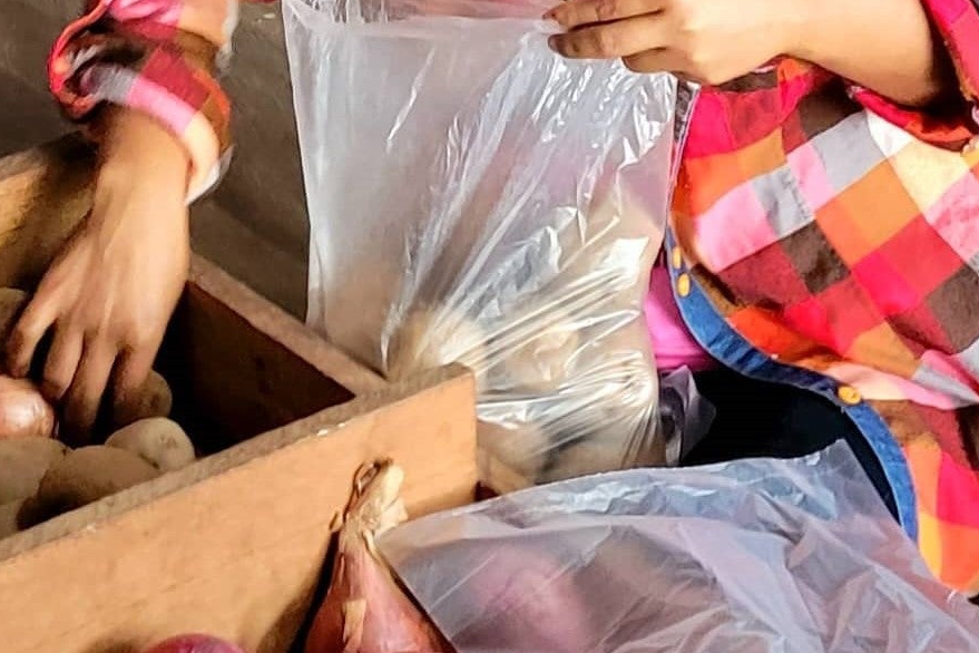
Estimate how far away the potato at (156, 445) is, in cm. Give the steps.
Edges: (125, 426), (194, 461)
Real span ≈ 3.5 cm
Apparent span = √((194 − 125)² + (461 − 426)²) = 77 px
Focal length ≈ 2100 px
Depth = focal length × real span ÷ apparent span = 2100 × 3.5 ÷ 77 = 95.5 cm
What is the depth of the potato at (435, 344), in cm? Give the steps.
Edges: (387, 344), (485, 344)
Real span ≈ 4.7 cm
Apparent span = 485 − 387 = 98 px
Depth = focal length × real span ÷ apparent span = 2100 × 4.7 ÷ 98 = 100.7 cm
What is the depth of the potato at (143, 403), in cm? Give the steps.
Edges: (159, 373), (118, 429)
Real span ≈ 3.4 cm
Apparent span = √((159 − 118)² + (429 − 373)²) = 69 px
Depth = focal length × real span ÷ apparent span = 2100 × 3.4 ÷ 69 = 103.5 cm
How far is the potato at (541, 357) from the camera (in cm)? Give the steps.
Edges: (491, 353), (578, 353)
Real span ≈ 4.1 cm
Apparent span = 578 − 491 = 87 px
Depth = focal length × real span ÷ apparent span = 2100 × 4.1 ÷ 87 = 99.0 cm
